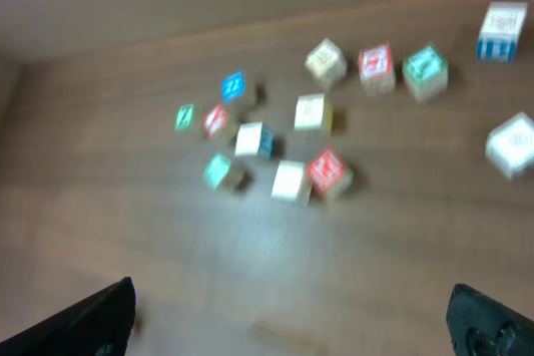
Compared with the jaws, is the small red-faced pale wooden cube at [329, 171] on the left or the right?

right

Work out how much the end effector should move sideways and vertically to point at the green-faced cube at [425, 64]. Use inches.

4.7 in right, then 1.7 in up

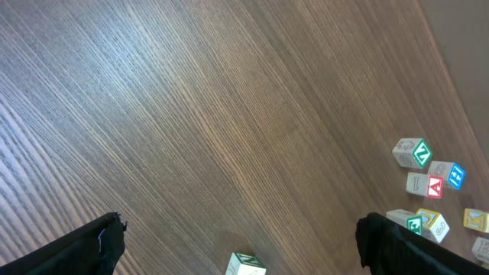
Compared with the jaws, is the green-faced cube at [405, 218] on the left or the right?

right

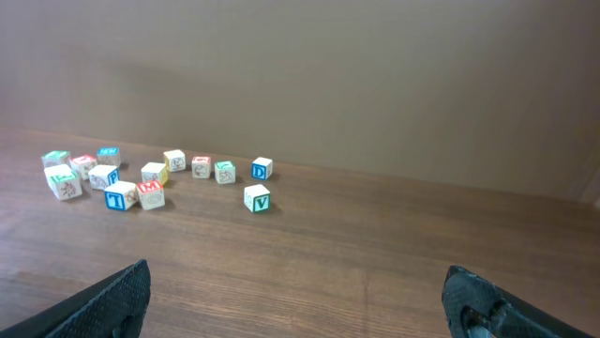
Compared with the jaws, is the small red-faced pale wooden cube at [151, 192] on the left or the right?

left

